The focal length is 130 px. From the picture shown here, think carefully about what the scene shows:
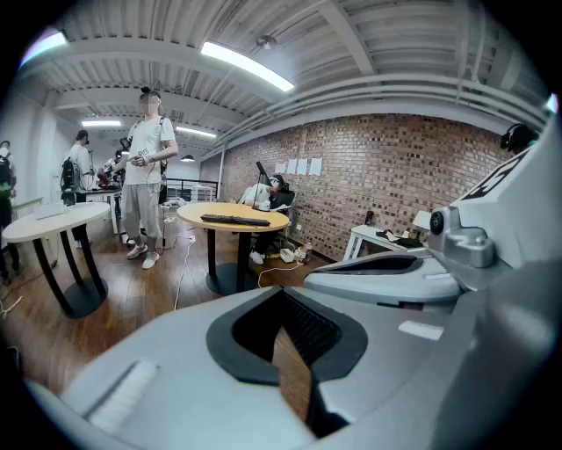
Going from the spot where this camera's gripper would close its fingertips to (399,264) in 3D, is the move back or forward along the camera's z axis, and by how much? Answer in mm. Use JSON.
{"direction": "back", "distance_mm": 21}

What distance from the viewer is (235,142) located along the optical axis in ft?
14.235

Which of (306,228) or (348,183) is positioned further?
(306,228)

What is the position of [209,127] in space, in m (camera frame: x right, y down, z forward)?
(-2.593, -3.525, 3.869)

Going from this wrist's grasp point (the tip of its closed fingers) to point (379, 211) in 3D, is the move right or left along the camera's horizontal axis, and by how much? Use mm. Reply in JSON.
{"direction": "right", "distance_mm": 1326}

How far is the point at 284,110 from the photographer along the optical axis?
7.022ft

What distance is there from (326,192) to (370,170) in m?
0.748

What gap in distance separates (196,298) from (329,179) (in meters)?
2.359

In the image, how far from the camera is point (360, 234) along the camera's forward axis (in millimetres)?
1194

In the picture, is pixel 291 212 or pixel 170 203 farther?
pixel 170 203

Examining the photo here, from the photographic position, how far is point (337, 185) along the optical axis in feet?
6.372

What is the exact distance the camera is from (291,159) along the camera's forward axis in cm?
255.8

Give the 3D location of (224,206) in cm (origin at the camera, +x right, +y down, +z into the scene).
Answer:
(-61.3, -19.0, 137.7)

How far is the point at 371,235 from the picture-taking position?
1.150 metres

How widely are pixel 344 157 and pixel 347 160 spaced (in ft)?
0.210

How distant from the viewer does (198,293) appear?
109.0cm

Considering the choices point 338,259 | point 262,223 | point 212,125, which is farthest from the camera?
point 212,125

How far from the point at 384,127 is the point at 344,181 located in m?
1.010

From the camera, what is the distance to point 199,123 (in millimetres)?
3530

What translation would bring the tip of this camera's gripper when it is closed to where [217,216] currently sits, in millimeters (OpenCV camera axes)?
(-409, -97, 685)

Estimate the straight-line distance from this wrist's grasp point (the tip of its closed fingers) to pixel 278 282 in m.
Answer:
1.498

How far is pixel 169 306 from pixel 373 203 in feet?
8.443

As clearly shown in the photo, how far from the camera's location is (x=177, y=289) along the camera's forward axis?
3.423 feet

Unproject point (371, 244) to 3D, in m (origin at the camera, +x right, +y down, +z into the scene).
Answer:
(1.269, 0.297, 1.622)

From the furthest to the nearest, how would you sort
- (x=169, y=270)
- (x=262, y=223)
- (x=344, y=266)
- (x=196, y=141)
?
(x=196, y=141) > (x=169, y=270) > (x=262, y=223) > (x=344, y=266)

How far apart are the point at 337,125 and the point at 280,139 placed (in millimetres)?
1366
